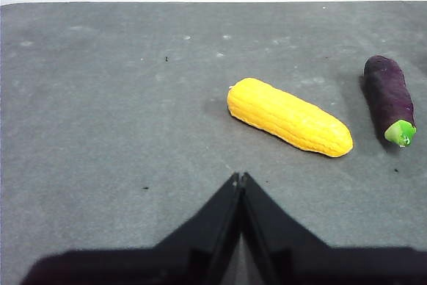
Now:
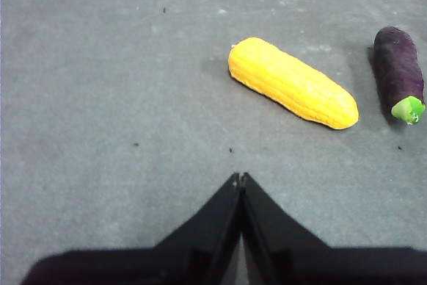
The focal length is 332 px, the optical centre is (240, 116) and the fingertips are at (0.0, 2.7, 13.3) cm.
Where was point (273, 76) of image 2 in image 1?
[269, 112]
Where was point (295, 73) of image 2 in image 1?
[289, 107]
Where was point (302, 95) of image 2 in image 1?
[298, 128]
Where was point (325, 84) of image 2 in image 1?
[318, 116]
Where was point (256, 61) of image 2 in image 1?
[253, 99]
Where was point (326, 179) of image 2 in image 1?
[327, 206]
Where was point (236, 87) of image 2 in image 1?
[236, 125]
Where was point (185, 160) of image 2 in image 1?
[192, 199]
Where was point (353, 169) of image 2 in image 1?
[352, 194]
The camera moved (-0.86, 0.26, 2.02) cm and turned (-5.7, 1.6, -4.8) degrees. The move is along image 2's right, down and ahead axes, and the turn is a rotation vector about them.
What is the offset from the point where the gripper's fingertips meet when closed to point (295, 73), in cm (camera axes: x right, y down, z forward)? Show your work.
Match in image 1: (289, 107)
Lens distortion: small
Corrected for the turn = (289, 107) rotated by (5.7, -1.6, 4.8) degrees = (282, 78)
Parallax in x = 282 - 295 = -13 px
Pixels from centre = 282 - 240 = 42 px
Depth = (focal length × move right - pixels from centre × move ahead) / parallax = (332 × (-0.86) - 42 × 2.02) / (-13) = (-285.52 - 84.84) / (-13) = -370.36 / (-13) = 28.5 cm
Right of the camera = (x - centre x) × depth / focal length = (295 - 240) × 28.5 / 332 = 4.7 cm
Down from the camera = (y - centre y) × depth / focal length = (73 - 116) × 28.5 / 332 = -3.7 cm
From the fingertips = (right, down, depth) - fingertips = (4.7, -3.7, 28.5) - (0.0, 2.7, 13.3) = (4.7, -6.4, 15.2) cm
Between the fingers? no
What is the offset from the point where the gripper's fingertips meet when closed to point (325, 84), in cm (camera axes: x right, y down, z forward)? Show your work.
Match in image 1: (318, 116)
Lens distortion: small
Corrected for the turn = (318, 116) rotated by (5.7, -1.6, 4.8) degrees = (310, 89)
Parallax in x = 310 - 325 = -15 px
Pixels from centre = 310 - 240 = 70 px
Depth = (focal length × move right - pixels from centre × move ahead) / parallax = (332 × (-0.86) - 70 × 2.02) / (-15) = (-285.52 - 141.4) / (-15) = -426.92 / (-15) = 28.5 cm
Right of the camera = (x - centre x) × depth / focal length = (325 - 240) × 28.5 / 332 = 7.3 cm
Down from the camera = (y - centre y) × depth / focal length = (84 - 116) × 28.5 / 332 = -2.7 cm
From the fingertips = (right, down, depth) - fingertips = (7.3, -2.7, 28.5) - (0.0, 2.7, 13.3) = (7.3, -5.4, 15.2) cm
Between the fingers? no
